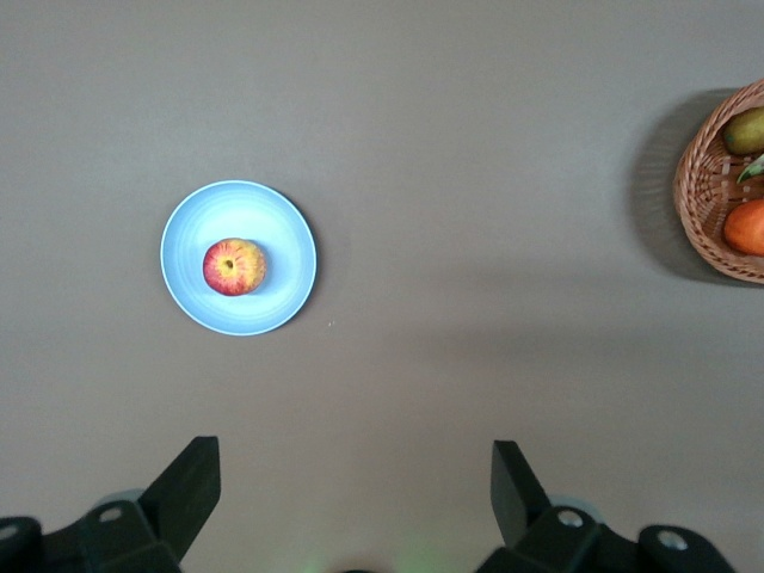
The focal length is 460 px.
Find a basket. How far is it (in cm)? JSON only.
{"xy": [707, 190], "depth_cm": 59.8}
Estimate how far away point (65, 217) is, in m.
0.60
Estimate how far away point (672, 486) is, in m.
0.69
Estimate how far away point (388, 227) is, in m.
0.61
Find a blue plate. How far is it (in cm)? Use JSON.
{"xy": [242, 209], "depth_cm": 59.7}
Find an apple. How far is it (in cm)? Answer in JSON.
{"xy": [234, 265], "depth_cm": 55.3}
